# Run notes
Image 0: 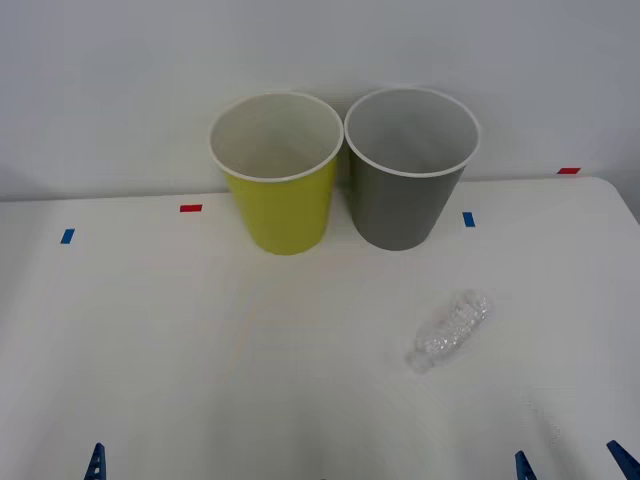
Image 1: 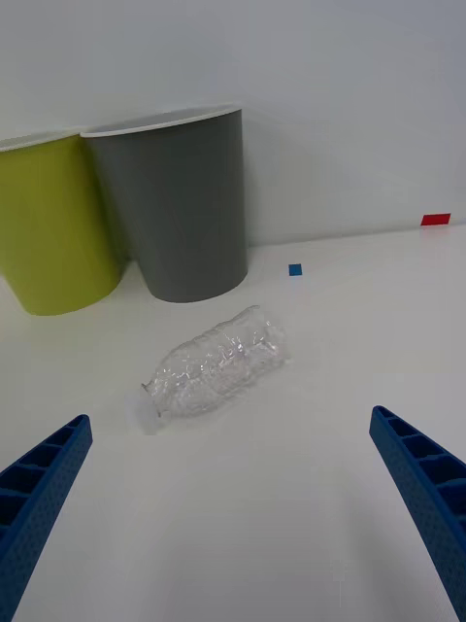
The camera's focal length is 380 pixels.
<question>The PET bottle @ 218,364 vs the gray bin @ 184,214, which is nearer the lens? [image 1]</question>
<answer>PET bottle</answer>
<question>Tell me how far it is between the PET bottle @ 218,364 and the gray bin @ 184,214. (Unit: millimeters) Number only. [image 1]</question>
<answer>197</answer>
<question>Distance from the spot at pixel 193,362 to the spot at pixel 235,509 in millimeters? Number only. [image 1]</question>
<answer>128</answer>
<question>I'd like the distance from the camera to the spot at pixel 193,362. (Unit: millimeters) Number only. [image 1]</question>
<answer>348</answer>
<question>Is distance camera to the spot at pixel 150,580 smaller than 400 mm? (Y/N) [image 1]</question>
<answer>Y.</answer>
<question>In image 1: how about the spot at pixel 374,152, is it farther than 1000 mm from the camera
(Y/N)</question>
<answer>N.</answer>
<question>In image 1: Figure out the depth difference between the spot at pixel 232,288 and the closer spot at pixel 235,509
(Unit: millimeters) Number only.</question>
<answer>276</answer>
